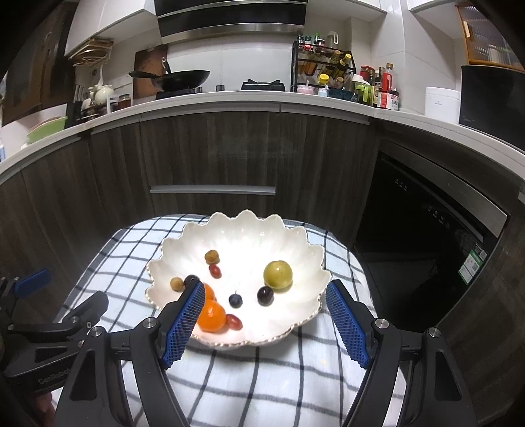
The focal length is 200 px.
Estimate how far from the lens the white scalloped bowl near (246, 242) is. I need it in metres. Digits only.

0.41

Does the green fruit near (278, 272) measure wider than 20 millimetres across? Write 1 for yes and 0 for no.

1

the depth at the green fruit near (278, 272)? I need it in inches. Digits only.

12

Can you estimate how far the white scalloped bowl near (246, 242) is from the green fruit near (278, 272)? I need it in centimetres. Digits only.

12

